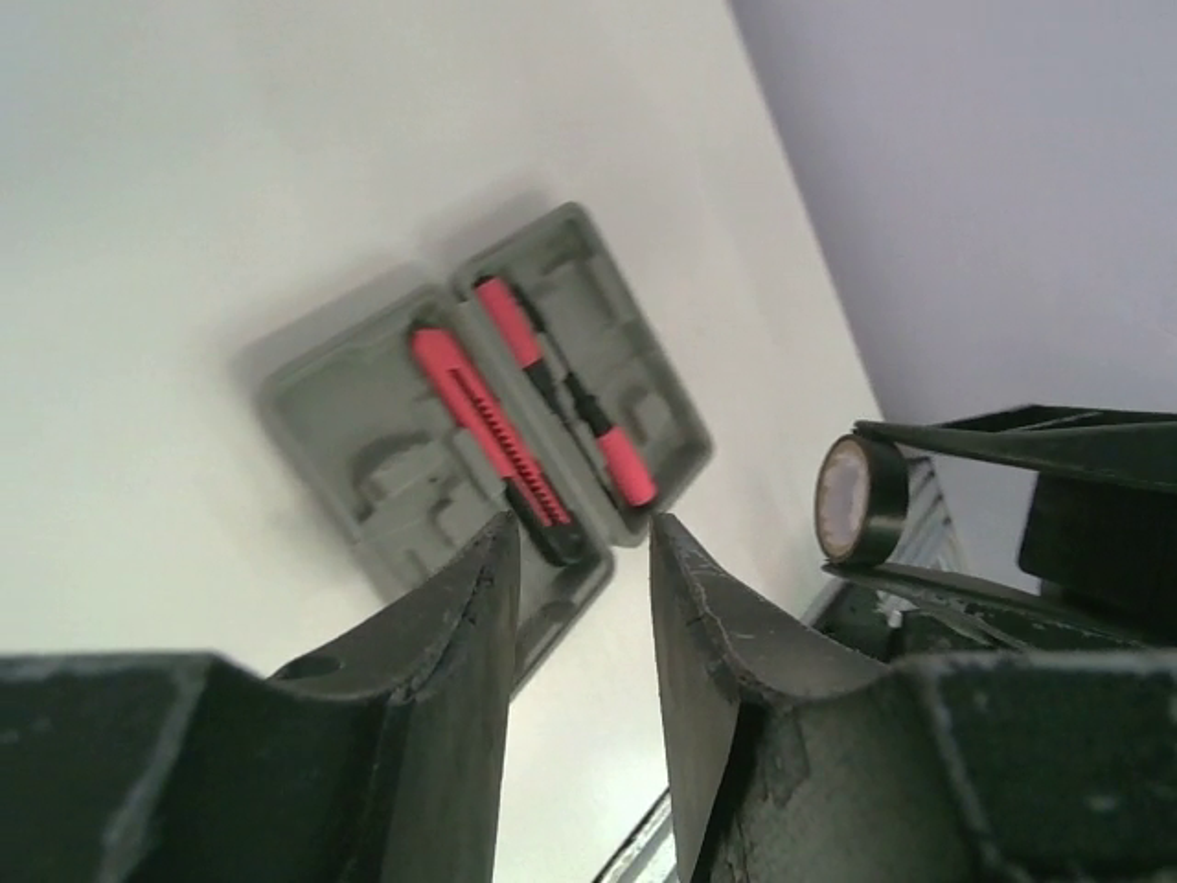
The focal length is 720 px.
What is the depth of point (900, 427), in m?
0.224
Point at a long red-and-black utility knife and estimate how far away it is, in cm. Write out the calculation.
Position in the image: (558, 534)
Edges: (420, 324), (576, 562)
Size in pixels = sqrt((576 - 420)^2 + (562 - 324)^2) = 285 px
True size ≈ 16.0 cm
Depth = focal length * true size / size in pixels = 720 * 16.0 / 285 = 40.4 cm
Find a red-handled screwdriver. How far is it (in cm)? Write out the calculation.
Position in the image: (517, 317)
Edges: (486, 278), (646, 503)
Size in pixels = sqrt((646 - 486)^2 + (503 - 278)^2) = 276 px
True size ≈ 17.1 cm
Depth = focal length * true size / size in pixels = 720 * 17.1 / 276 = 44.6 cm
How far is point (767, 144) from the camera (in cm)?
68.2
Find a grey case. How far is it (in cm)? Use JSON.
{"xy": [401, 479], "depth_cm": 35.3}
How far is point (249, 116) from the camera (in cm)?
34.9
